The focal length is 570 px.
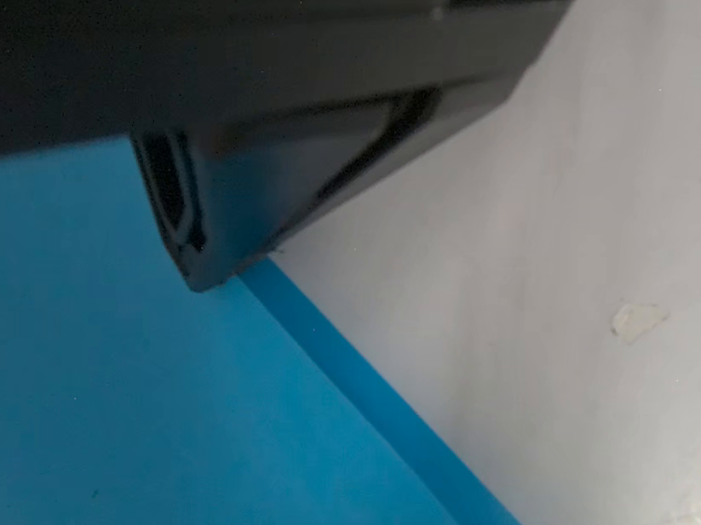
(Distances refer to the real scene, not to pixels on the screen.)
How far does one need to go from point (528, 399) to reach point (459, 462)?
0.063 ft

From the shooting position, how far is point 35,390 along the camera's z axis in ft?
0.46

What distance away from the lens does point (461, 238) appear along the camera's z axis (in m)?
0.12

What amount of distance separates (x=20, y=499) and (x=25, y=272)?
0.05 meters

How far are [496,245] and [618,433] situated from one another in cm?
4.4

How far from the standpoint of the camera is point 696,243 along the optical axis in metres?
0.10

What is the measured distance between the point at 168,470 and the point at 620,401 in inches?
3.88

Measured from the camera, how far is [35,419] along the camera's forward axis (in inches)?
5.47

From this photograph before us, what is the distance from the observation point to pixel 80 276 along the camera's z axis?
138 millimetres

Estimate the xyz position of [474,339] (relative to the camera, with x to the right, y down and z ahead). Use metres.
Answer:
(0.026, 0.015, 0.116)

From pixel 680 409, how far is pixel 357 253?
7.3 centimetres

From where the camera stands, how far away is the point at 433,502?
11.0 centimetres

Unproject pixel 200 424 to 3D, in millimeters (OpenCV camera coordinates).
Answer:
(-32, 34, 128)

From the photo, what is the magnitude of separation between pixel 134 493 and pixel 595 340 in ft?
0.35

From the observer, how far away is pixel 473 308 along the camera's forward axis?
0.12 metres

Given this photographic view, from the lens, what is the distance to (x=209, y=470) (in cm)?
12.7

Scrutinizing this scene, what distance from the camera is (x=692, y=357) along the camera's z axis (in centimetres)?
10.4

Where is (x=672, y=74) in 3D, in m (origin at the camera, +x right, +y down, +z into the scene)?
(0.063, -0.034, 0.108)
